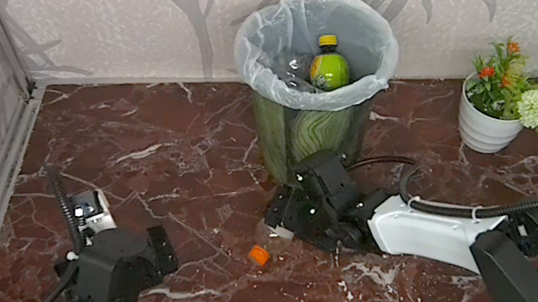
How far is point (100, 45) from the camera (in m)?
1.206
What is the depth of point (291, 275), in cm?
95.9
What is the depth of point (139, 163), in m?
1.104
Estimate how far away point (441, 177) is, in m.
1.085
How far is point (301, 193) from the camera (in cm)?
90.4
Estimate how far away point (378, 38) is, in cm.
93.8
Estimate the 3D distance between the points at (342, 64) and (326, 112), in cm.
15.7
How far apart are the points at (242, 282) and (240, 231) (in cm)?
9.5
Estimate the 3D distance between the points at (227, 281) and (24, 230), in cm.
36.7
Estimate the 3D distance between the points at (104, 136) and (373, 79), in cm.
56.2
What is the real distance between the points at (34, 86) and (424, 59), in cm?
82.3
